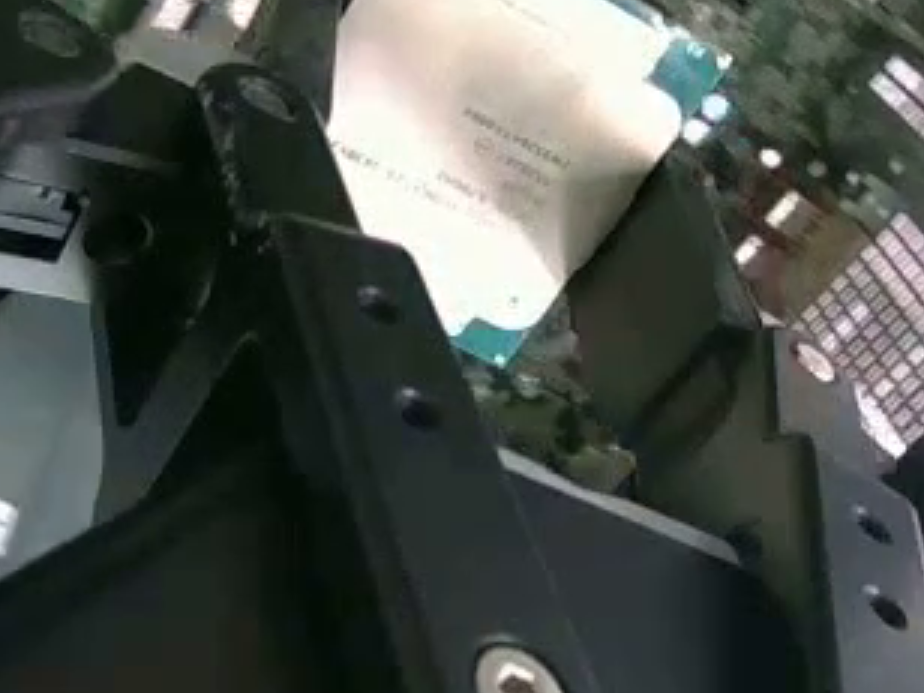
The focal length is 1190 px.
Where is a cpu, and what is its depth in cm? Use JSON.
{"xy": [502, 142], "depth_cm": 14.3}
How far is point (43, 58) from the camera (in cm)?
10.1
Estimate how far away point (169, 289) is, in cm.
10.7
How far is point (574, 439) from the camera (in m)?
0.405
